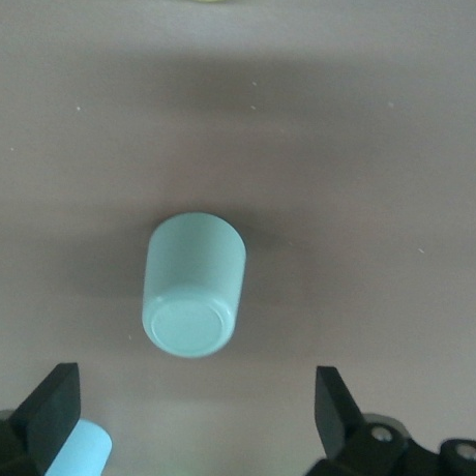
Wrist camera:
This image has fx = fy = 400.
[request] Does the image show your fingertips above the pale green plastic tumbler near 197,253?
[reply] No
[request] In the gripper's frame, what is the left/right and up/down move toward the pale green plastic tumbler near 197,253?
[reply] 0.8 centimetres to the left, 3.3 centimetres up
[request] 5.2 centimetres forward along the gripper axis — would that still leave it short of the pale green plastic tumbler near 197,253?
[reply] Yes
